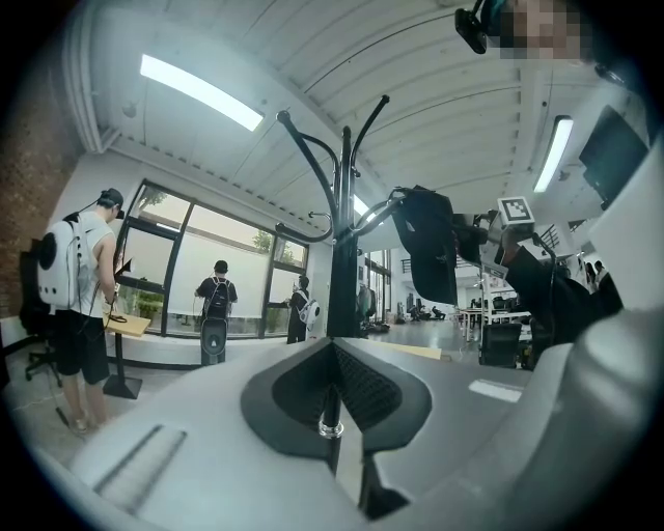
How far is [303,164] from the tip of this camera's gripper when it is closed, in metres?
2.188

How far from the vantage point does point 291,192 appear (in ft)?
7.909

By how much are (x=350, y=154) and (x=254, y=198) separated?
8.781ft

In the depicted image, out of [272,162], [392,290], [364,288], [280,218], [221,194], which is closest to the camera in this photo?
[272,162]

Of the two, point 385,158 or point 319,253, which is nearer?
point 385,158

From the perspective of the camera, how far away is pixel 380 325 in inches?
189.52

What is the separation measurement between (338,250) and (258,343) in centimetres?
296.0

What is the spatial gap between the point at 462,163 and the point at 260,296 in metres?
3.818

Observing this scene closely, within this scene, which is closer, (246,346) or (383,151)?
(383,151)

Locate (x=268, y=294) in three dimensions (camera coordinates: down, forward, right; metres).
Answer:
(0.631, 2.939, -1.200)

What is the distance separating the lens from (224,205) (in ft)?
7.589

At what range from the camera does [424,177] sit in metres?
1.797

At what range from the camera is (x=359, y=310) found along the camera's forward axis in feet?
13.811

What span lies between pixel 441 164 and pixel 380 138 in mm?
872

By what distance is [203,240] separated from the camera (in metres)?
2.168

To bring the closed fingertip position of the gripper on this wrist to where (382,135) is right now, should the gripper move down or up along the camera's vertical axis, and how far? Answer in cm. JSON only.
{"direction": "up", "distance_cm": 137.7}

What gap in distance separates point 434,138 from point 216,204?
125.90 inches

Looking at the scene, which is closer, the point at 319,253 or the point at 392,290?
the point at 319,253

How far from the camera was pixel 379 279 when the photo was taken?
5.247 metres

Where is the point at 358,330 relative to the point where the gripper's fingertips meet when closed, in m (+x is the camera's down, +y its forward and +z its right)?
(1.797, 3.891, 0.781)

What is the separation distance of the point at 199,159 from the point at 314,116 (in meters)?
1.767

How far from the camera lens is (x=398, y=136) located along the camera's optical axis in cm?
130.4

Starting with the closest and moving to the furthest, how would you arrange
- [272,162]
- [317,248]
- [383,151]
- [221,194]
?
[383,151] < [272,162] < [221,194] < [317,248]

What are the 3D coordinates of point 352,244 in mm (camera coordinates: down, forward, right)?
(-35, 299, 44)

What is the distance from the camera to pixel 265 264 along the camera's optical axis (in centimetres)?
299.6

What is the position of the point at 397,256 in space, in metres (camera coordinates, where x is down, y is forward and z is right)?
(-0.196, 5.428, 2.495)

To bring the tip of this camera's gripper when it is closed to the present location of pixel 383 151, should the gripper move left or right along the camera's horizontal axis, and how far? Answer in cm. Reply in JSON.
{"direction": "right", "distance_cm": 61.2}
